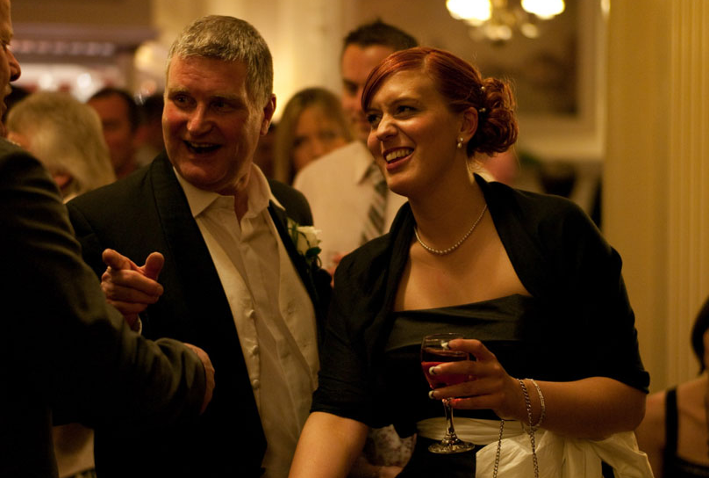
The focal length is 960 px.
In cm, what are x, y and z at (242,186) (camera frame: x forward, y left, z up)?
(235, 27, 13)

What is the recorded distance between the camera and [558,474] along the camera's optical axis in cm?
205

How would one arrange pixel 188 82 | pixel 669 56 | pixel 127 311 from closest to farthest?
pixel 127 311 < pixel 188 82 < pixel 669 56

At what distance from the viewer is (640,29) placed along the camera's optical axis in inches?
182

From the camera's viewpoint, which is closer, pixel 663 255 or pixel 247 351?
pixel 247 351

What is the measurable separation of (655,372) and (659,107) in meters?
1.25

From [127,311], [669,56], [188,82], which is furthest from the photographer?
[669,56]

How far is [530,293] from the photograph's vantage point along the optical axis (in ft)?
7.04

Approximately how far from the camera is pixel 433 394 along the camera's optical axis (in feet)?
6.04

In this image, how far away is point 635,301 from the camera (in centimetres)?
465

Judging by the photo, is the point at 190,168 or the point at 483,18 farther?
the point at 483,18

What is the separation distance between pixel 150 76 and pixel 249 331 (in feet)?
23.7

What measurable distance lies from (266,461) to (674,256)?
9.29ft

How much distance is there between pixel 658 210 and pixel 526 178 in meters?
6.66

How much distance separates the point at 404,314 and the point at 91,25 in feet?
19.6

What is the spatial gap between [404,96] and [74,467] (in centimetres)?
172

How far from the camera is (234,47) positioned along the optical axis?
218cm

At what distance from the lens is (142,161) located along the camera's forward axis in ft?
17.5

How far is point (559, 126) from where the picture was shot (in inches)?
449

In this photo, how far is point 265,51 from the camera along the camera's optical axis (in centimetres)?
227

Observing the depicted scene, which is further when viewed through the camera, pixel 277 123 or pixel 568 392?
pixel 277 123

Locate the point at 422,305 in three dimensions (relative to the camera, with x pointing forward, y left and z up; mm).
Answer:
(2231, -158, -154)

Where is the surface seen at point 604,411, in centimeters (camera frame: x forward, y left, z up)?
(205, -53, -37)
